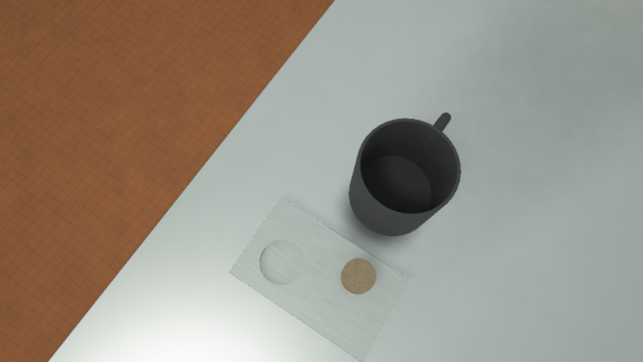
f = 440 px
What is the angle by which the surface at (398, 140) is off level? 90 deg.
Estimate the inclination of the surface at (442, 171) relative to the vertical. 0 deg.
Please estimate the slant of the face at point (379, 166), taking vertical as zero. 90 deg.
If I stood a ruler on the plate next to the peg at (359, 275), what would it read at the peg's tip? 17 millimeters.
